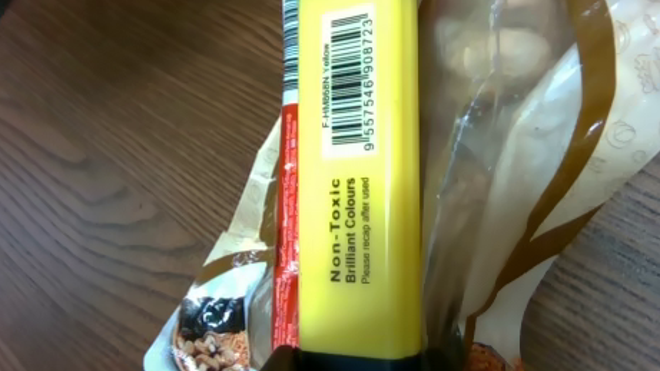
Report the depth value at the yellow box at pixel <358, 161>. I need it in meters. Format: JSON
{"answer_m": 0.090}
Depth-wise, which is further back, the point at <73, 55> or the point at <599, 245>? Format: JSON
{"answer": "point at <73, 55>"}
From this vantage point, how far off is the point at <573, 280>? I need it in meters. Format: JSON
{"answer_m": 0.154}
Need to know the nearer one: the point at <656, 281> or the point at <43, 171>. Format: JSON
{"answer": "point at <656, 281>"}
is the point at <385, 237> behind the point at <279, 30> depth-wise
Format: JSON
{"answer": false}
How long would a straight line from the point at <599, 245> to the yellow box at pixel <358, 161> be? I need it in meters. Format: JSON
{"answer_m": 0.111}
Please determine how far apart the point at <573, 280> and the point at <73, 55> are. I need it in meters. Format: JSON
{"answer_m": 0.305}
